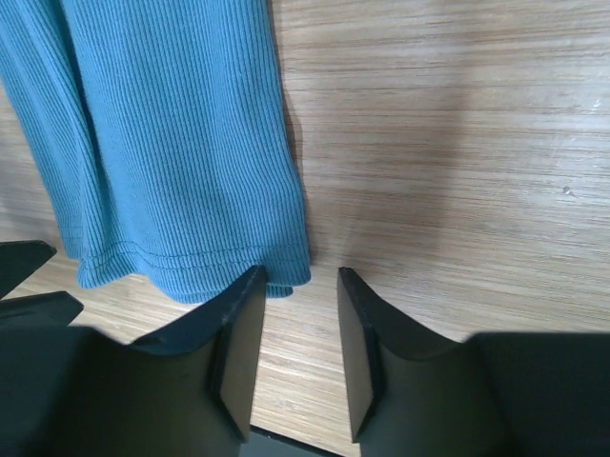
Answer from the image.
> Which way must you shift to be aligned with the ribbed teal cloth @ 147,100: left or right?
left
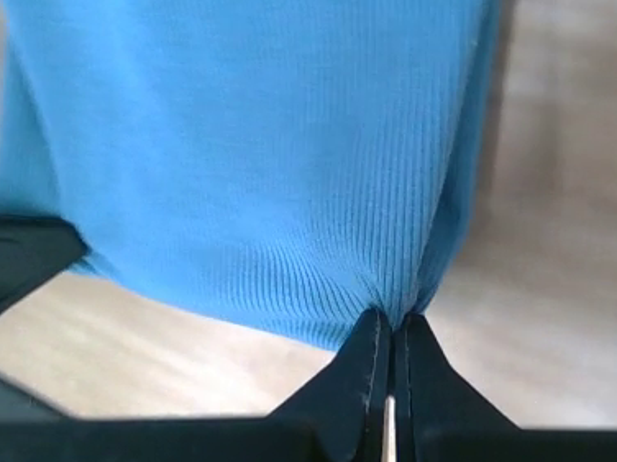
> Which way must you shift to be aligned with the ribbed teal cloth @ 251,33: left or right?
left
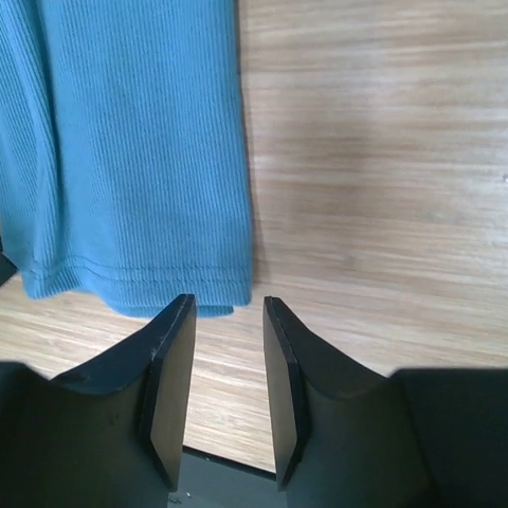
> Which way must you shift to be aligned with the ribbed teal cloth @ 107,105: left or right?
left
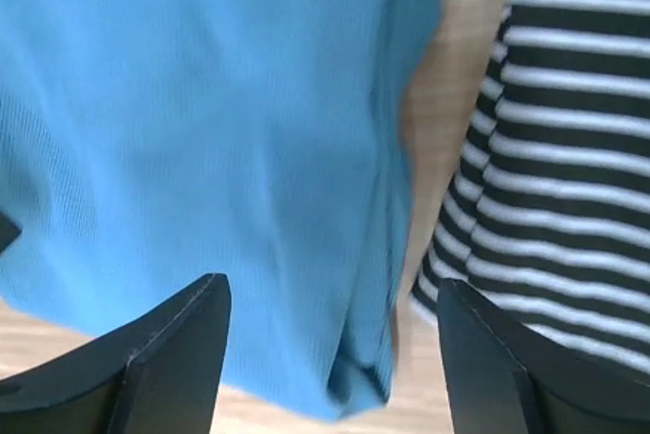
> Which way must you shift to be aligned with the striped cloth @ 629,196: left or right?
right
